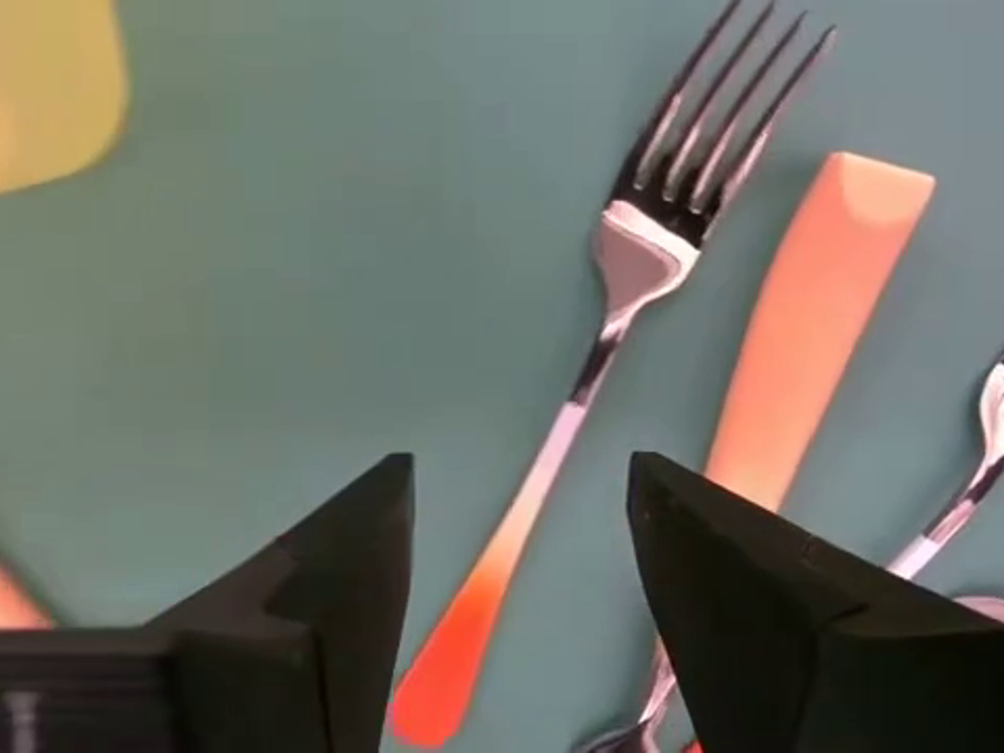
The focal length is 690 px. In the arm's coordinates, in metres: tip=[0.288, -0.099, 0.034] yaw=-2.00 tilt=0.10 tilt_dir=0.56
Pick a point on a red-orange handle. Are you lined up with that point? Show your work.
Red-orange handle: at (528, 521)
Spot straight below the gripper: (538, 402)
Offset right in the picture ≈ -0.001 m
Offset up in the picture ≈ -0.028 m
Picture right, in the arm's axes = (cos(yaw), sin(yaw)) = (cos(-2.00), sin(-2.00)) = (-0.416, -0.909)
Picture up, in the arm's axes = (-sin(yaw), cos(yaw)) = (0.909, -0.416)
Move = offset right * picture right + offset up * picture up = -0.001 * (-0.416, -0.909) + (-0.028) * (0.909, -0.416) = (-0.025, 0.013) m
Goal = tip + move = (0.288, -0.099) + (-0.025, 0.013) = (0.263, -0.086) m
Length of the move = sqrt((-0.025)^2 + 0.013^2) = 0.028 m
Lined up (within 0.02 m)? 0.028 >= 0.02, so no
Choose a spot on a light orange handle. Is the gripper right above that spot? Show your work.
Light orange handle: at (812, 314)
Spot straight below the gripper: (538, 402)
Offset right in the picture ≈ 0.053 m
Offset up in the picture ≈ 0.022 m
Picture right, in the arm's axes = (cos(yaw), sin(yaw)) = (cos(-2.00), sin(-2.00)) = (-0.416, -0.909)
Picture up, in the arm's axes = (-sin(yaw), cos(yaw)) = (0.909, -0.416)
Move = offset right * picture right + offset up * picture up = 0.053 * (-0.416, -0.909) + 0.022 * (0.909, -0.416) = (-0.002, -0.057) m
Goal = tip + move = (0.288, -0.099) + (-0.002, -0.057) = (0.286, -0.156) m
Length of the move = sqrt((-0.002)^2 + (-0.057)^2) = 0.057 m
Lined up (within 0.02 m)? 0.057 >= 0.02, so no
